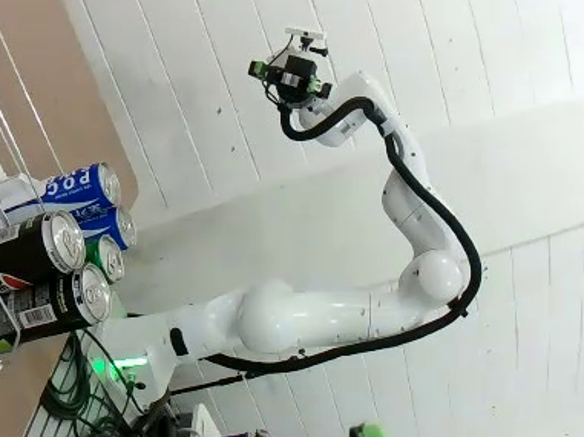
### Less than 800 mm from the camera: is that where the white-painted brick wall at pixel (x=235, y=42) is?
no

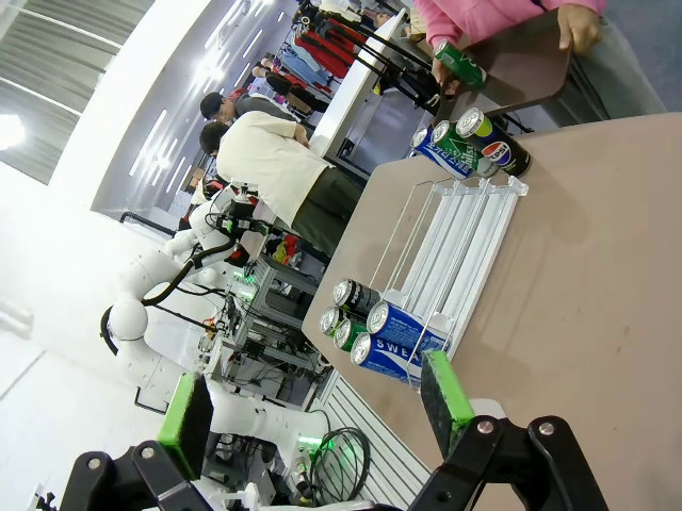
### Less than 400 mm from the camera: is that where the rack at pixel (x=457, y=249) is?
no

